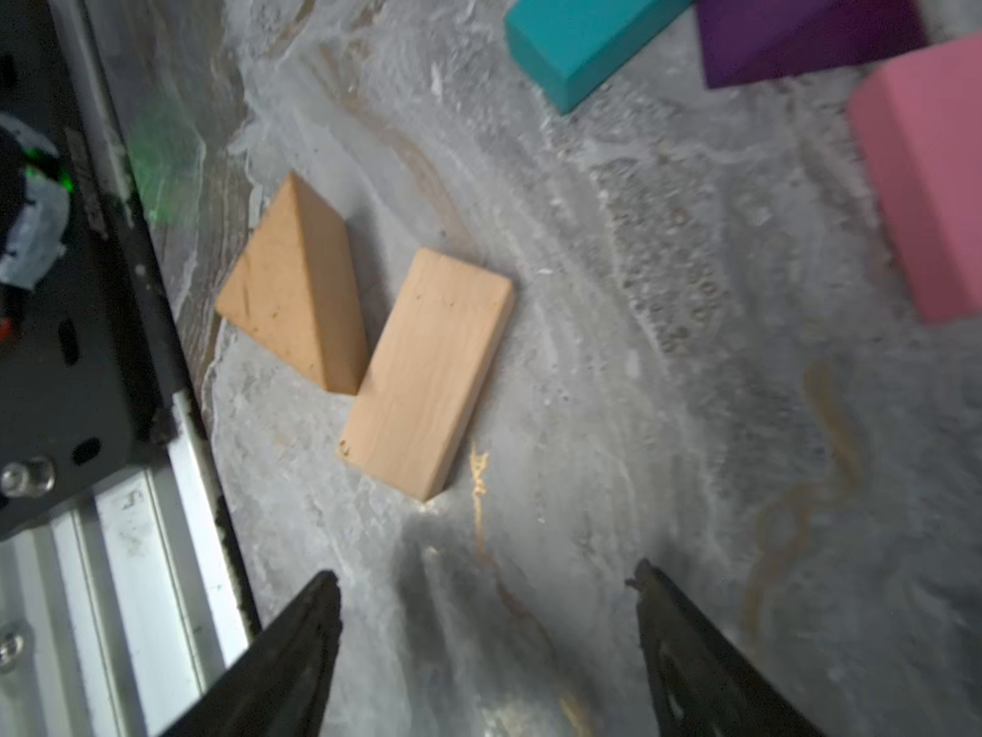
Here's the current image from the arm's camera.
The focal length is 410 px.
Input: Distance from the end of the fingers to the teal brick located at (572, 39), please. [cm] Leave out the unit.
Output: 13.9
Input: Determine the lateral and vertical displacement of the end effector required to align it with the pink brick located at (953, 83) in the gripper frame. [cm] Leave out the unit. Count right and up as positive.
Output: 10.9, 9.9
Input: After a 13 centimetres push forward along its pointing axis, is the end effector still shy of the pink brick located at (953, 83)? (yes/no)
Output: No
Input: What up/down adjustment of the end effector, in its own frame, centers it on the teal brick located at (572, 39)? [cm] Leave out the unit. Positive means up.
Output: 11.2
